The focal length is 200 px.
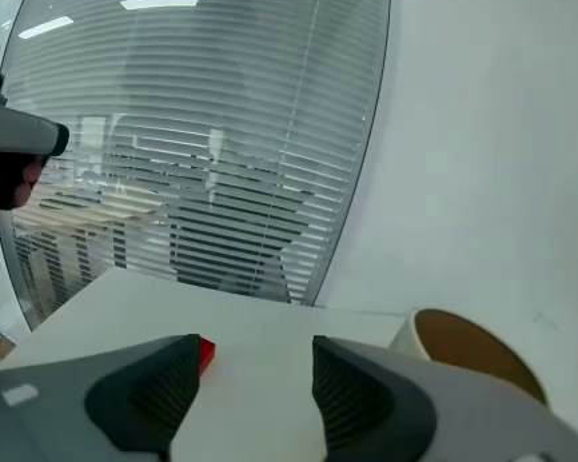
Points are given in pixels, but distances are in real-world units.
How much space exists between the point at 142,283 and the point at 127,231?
14.3 cm

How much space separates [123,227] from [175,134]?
0.845 feet

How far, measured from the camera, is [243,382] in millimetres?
238

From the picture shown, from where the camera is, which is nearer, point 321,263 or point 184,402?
point 184,402

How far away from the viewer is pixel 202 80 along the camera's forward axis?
0.334m

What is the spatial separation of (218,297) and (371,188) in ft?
1.310

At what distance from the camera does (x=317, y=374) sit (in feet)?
0.296

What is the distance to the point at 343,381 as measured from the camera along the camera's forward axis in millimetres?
67

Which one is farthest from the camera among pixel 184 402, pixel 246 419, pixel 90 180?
pixel 90 180

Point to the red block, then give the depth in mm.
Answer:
(207, 355), 234 mm

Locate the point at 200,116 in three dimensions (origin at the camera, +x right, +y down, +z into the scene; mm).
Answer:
(-174, -238, 357)

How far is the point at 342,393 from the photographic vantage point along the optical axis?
0.221 ft

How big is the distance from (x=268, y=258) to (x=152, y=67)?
0.510 metres

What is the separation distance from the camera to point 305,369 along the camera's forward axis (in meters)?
0.292

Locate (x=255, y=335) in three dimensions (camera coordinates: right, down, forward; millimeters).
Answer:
(-56, 188, 332)

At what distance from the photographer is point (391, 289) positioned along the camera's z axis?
0.499 m

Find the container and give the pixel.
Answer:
(470, 355)

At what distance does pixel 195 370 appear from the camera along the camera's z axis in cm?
7.8

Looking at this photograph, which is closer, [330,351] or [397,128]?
[330,351]
